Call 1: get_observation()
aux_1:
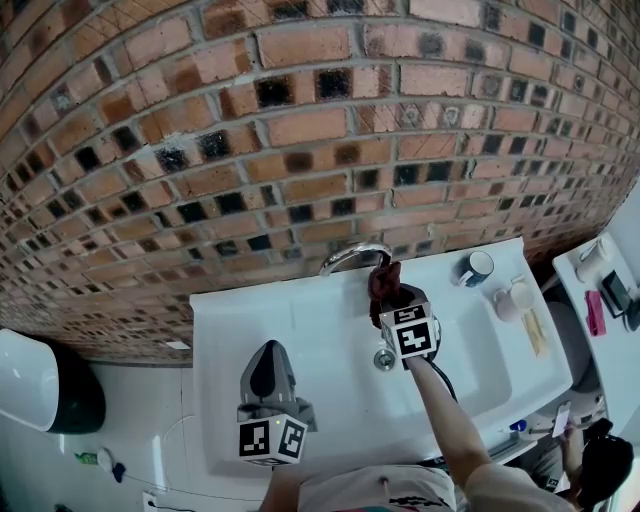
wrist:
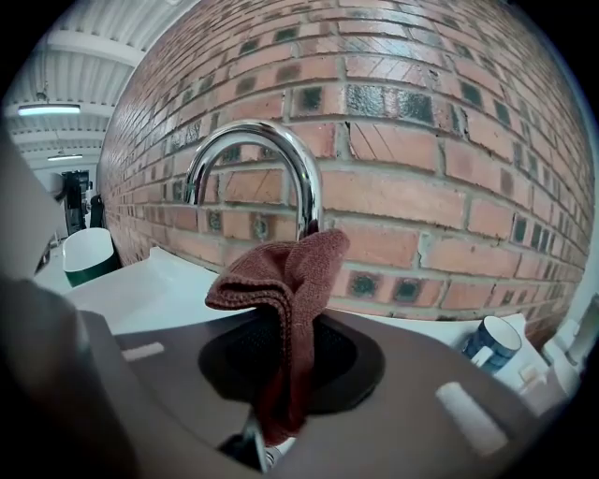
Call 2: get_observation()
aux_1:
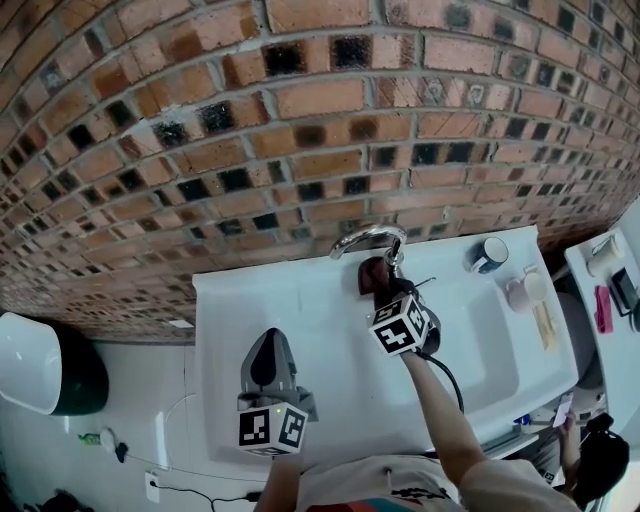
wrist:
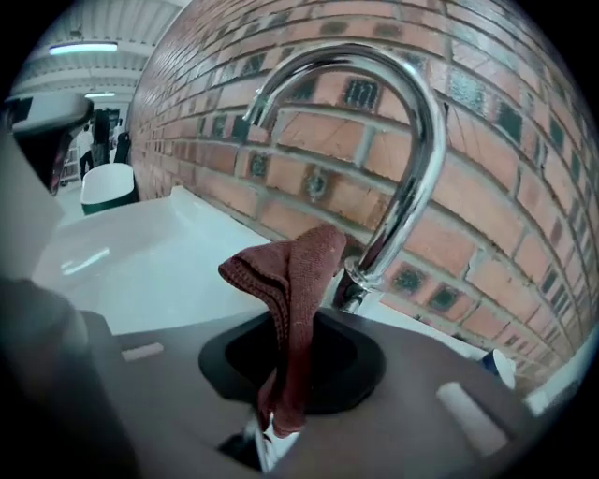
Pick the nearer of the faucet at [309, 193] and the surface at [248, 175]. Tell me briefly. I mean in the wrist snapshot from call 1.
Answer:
The faucet at [309, 193] sits closer.
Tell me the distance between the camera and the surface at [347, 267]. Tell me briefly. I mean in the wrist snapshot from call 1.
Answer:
Estimated at 0.183 metres.
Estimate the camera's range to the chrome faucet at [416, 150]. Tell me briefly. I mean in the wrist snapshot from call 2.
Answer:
0.061 metres.
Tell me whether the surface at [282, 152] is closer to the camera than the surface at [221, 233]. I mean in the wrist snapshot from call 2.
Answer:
Yes
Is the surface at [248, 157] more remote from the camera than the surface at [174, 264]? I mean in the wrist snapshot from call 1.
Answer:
No
